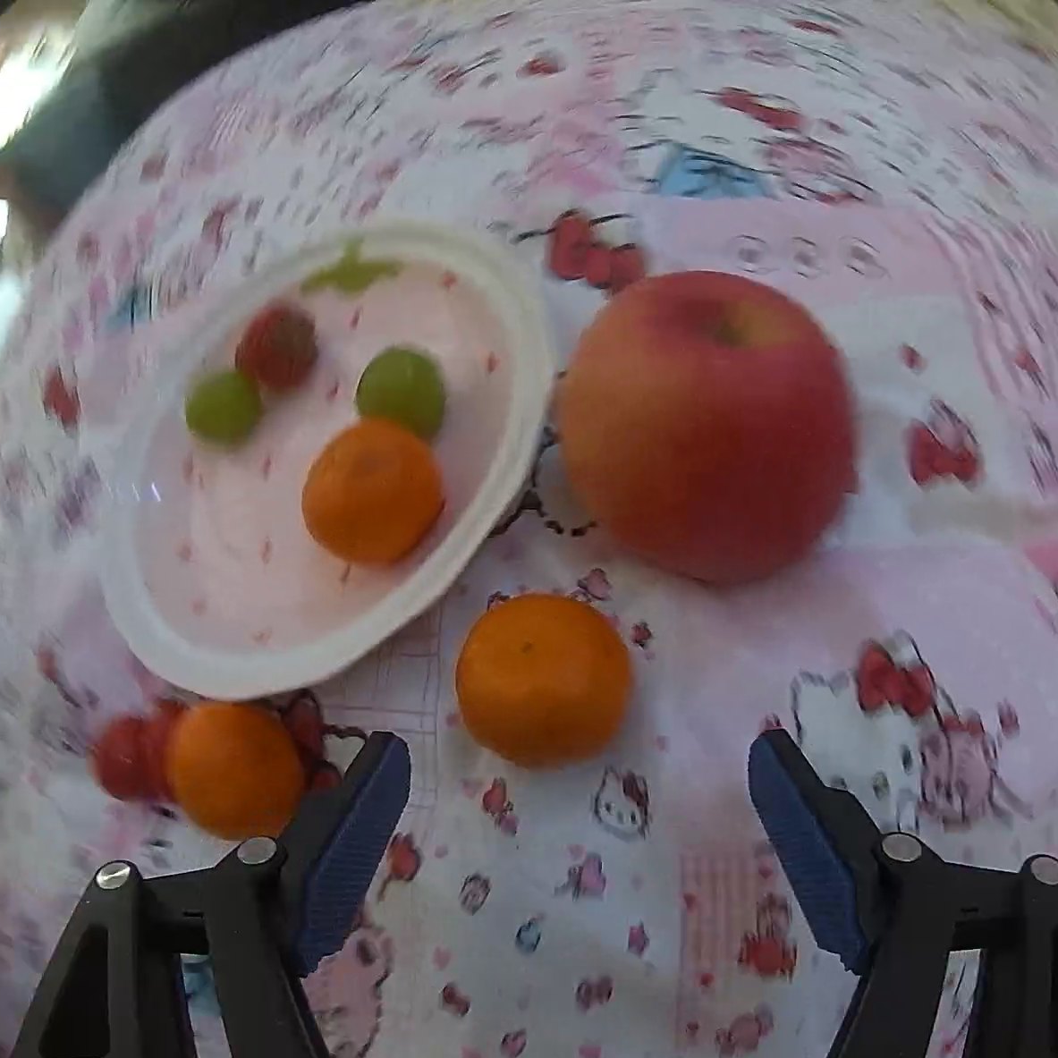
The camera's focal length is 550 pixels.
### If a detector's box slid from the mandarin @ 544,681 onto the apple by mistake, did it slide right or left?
right

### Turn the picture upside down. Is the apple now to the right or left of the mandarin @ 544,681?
left

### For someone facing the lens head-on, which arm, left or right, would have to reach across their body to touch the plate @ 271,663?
left

